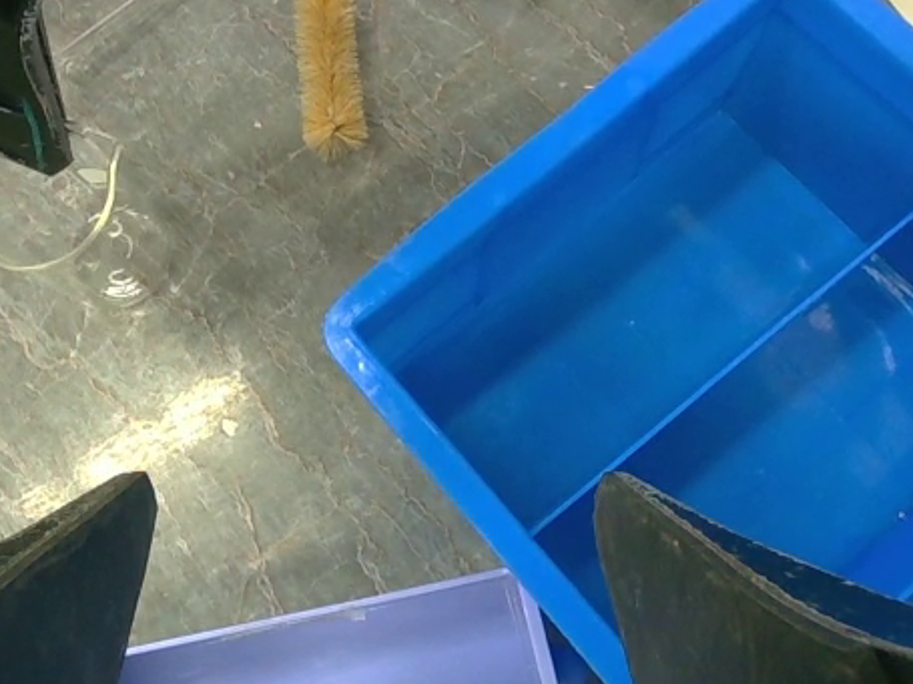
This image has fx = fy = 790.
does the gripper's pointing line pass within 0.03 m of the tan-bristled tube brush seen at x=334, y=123 Nope
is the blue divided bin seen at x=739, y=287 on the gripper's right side Yep
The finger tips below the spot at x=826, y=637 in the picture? Nope
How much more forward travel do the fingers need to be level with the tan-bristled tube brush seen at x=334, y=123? Around 8 in
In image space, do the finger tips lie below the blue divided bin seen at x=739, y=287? Yep
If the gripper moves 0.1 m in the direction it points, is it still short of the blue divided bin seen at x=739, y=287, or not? Yep
